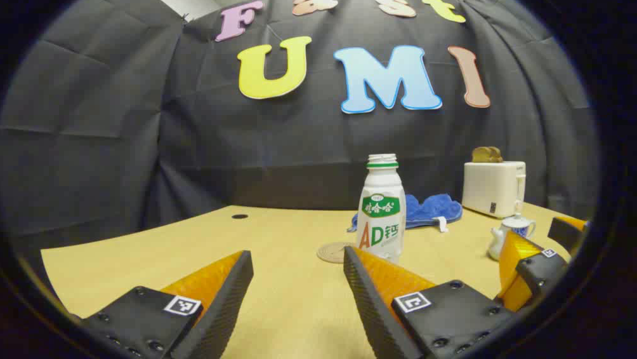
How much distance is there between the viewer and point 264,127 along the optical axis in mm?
733

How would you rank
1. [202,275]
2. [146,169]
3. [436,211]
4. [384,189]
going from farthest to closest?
1. [146,169]
2. [436,211]
3. [384,189]
4. [202,275]

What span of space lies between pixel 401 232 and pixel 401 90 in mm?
587

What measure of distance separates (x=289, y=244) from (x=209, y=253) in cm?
19.0

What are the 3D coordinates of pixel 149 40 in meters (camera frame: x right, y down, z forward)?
(-0.876, -0.830, 0.525)

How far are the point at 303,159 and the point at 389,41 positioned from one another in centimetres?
64.4

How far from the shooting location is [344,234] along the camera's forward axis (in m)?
0.504

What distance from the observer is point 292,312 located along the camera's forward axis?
21.7cm

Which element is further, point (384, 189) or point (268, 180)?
point (268, 180)

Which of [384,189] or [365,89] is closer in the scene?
[384,189]

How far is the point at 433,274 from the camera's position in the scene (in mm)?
262

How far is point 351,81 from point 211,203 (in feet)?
2.706

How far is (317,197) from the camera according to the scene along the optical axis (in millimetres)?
738

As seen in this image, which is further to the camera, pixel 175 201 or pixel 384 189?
pixel 175 201

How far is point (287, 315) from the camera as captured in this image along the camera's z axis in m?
0.209

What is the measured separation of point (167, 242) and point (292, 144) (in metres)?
0.559

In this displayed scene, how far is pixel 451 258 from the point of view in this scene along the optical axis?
29.6 cm

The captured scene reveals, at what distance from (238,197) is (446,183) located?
834mm

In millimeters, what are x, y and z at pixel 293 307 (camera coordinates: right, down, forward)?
(-27, 203, 228)

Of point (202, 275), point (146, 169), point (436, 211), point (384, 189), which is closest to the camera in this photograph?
point (202, 275)

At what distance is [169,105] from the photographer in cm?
75.2

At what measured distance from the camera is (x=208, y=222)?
0.611 meters

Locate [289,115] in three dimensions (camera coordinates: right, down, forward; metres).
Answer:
(-0.103, -0.268, 0.707)
